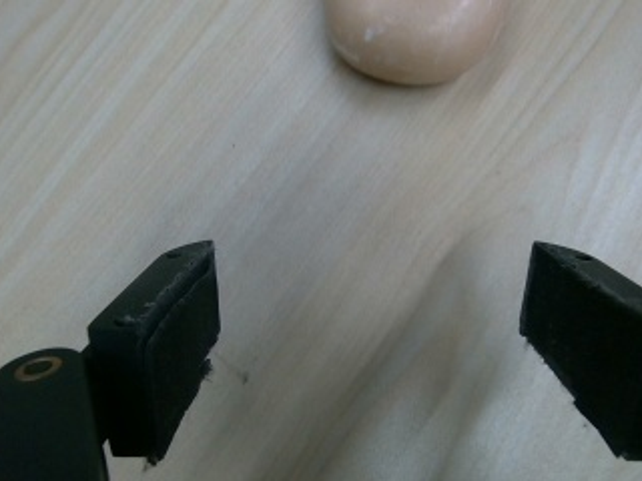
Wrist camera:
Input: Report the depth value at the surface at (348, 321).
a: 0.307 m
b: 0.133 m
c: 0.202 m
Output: b
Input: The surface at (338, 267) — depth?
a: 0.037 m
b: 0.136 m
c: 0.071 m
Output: b
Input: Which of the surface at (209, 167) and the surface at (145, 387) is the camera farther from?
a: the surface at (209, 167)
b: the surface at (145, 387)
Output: a
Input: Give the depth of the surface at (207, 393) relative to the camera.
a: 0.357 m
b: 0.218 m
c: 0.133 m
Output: c
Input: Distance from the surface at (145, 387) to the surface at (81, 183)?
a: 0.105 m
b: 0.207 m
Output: a
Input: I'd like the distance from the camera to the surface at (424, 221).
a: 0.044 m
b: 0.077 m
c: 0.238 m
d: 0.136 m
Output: d
